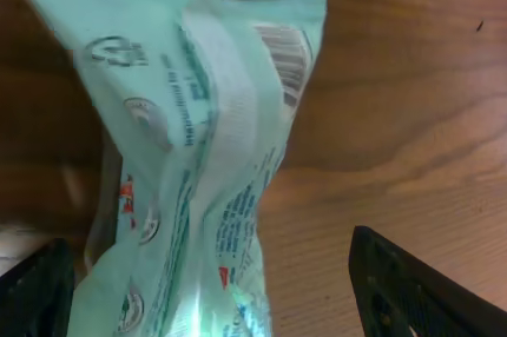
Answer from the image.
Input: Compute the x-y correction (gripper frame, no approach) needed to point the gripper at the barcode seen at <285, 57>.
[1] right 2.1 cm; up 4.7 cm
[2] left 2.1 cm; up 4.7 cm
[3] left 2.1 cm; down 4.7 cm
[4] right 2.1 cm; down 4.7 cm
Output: 1
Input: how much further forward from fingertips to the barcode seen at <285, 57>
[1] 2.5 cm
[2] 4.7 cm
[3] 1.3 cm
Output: 1
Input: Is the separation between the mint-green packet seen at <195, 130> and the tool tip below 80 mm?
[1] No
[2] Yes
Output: 2
